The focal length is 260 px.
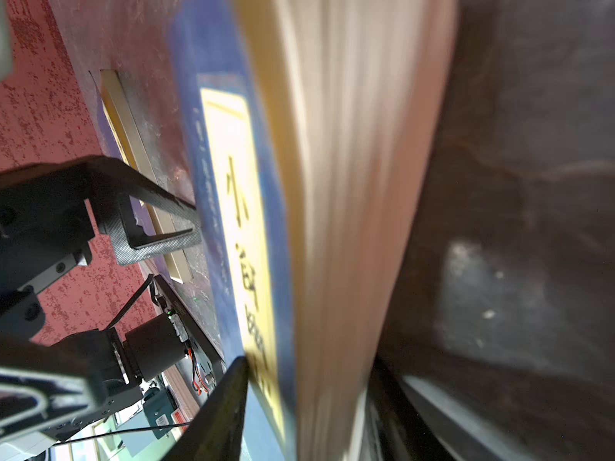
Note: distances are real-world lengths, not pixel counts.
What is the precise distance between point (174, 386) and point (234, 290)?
62.0 centimetres

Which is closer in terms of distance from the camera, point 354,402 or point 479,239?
point 479,239

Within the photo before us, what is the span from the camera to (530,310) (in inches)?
2.10

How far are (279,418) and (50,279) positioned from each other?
149 millimetres

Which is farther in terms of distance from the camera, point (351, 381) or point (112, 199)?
point (112, 199)

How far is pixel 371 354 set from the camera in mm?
82

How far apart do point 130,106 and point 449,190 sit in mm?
260

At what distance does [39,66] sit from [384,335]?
607mm

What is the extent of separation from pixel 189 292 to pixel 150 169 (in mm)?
128

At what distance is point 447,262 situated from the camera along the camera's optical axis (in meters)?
0.062

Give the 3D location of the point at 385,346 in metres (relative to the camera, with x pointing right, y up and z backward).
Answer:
(0.026, -0.036, -0.087)

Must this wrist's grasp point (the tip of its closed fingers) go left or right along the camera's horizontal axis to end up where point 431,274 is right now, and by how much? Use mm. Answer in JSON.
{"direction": "right", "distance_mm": 34}

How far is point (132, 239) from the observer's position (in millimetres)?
171

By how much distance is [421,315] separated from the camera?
7.3 cm

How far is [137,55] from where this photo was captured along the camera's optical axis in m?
0.165

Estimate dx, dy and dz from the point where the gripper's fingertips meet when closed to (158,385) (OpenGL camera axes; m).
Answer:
(-0.361, -0.306, -0.539)

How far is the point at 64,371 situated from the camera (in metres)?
0.070

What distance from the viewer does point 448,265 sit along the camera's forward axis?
0.205 feet

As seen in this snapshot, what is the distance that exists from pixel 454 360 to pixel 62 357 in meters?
0.107

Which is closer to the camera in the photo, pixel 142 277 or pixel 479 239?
pixel 479 239

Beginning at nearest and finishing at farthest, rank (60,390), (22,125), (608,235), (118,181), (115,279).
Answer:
(608,235), (60,390), (118,181), (22,125), (115,279)

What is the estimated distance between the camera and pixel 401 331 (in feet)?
0.263

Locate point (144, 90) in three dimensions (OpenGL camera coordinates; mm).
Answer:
(-115, 92, -178)

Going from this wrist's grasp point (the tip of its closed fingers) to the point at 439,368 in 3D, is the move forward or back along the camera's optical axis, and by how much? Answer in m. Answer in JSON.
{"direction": "back", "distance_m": 0.021}

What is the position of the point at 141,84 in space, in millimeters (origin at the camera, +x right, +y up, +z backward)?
(-117, 97, -179)

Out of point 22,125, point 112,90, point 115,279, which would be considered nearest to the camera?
point 112,90

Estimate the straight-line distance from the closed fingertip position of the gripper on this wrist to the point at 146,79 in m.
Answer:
0.190
